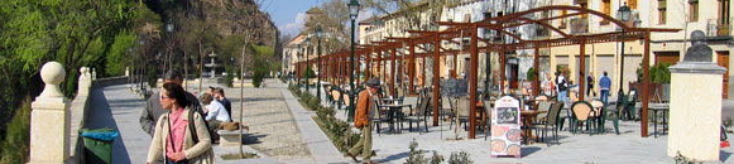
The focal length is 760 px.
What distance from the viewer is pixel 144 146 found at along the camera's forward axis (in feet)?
41.5

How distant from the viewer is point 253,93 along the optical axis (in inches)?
1509

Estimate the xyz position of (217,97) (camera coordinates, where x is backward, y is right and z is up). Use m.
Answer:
(-14.10, -2.79, -0.30)

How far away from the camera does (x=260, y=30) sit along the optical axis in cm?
3015

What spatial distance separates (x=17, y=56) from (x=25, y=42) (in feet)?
1.99

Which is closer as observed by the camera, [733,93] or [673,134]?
[673,134]

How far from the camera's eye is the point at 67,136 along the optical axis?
6974 millimetres

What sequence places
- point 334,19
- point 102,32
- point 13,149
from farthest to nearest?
point 334,19 > point 102,32 > point 13,149

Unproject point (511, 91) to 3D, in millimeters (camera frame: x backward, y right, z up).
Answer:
(-19707, 3747, -247)

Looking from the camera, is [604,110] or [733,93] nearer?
[604,110]

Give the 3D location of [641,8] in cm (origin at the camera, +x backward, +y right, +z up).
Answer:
(-3400, 1228, 331)

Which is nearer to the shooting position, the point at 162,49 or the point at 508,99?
the point at 508,99

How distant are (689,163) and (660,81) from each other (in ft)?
77.1

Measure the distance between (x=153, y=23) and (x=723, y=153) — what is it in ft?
210

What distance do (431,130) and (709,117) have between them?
6653mm

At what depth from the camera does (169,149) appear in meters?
5.70

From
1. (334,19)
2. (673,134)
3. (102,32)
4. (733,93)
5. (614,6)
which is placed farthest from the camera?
(334,19)

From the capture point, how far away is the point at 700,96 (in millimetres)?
9727

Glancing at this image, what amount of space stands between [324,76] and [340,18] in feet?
16.2

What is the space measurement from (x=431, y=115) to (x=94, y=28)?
33.7 ft

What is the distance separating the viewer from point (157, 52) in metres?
66.5

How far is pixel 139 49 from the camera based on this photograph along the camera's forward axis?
5018cm

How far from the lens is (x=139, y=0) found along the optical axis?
2346 centimetres
